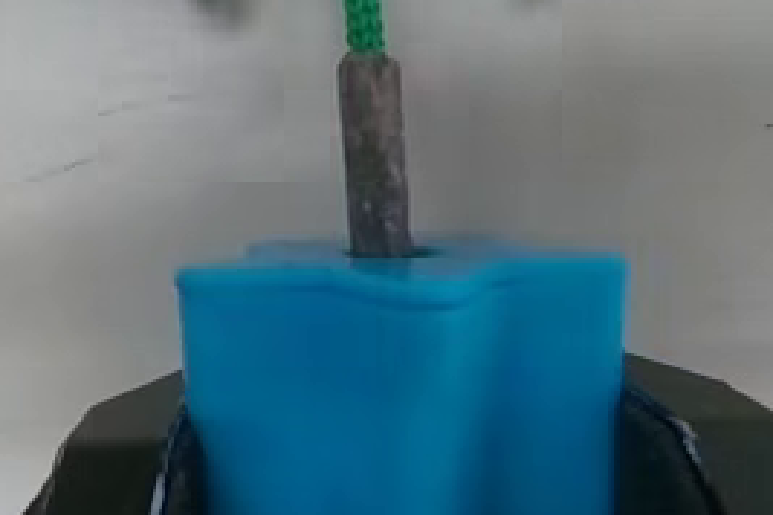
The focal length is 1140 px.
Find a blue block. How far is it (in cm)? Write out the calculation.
Location: (403, 415)
Edges: (207, 471), (612, 471)
Span in pixels = 612 - 207 = 405 px
Physical span ≈ 2.9 cm
Depth = focal length · physical span / span in pixels = 1140 · 2.9 / 405 = 8.2 cm
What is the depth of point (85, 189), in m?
0.100
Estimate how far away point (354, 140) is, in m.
0.095
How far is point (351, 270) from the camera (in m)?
0.078
